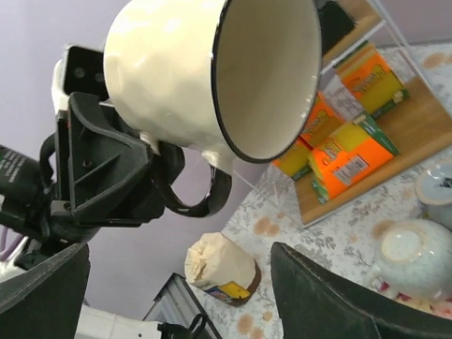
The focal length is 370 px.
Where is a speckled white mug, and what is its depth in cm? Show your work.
Position in the image: (416, 255)
Endpoints: (410, 296), (420, 220)
Size in pixels = √((420 - 410)² + (296 - 220)²) = 77 px
Physical size ≈ 9.2 cm
Depth = focal length × physical size / size in pixels = 370 × 9.2 / 77 = 44.2 cm
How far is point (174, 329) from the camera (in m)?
0.656
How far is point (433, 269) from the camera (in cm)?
41.7
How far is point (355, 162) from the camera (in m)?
0.623
